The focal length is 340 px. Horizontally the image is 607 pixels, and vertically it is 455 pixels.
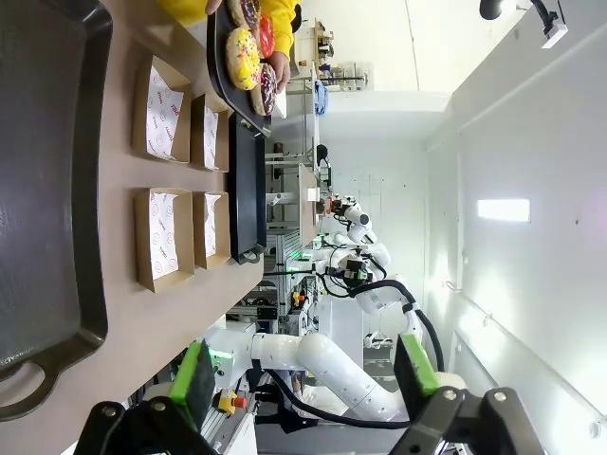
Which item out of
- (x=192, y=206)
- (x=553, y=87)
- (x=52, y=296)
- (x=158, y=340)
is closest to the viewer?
(x=52, y=296)

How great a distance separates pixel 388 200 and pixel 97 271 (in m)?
4.76

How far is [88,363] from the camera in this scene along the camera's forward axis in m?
0.32

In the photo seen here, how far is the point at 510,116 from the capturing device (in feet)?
8.67

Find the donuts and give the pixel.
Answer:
[243,51]

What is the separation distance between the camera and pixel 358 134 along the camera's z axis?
486.3 centimetres

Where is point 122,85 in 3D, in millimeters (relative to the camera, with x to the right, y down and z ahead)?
(-240, -195, 386)

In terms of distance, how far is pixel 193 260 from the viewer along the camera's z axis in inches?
21.75

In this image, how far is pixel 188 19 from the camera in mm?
542

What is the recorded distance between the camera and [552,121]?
2.02m

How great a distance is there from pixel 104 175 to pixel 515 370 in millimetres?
3355

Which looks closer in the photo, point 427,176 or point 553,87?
point 553,87

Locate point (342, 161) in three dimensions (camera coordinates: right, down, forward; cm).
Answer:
(57.2, -100.8, 481.5)

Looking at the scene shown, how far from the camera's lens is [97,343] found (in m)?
0.31

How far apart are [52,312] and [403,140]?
16.133 feet

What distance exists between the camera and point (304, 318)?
2827 millimetres

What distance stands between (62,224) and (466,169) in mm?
4151

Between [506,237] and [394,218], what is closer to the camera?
[506,237]
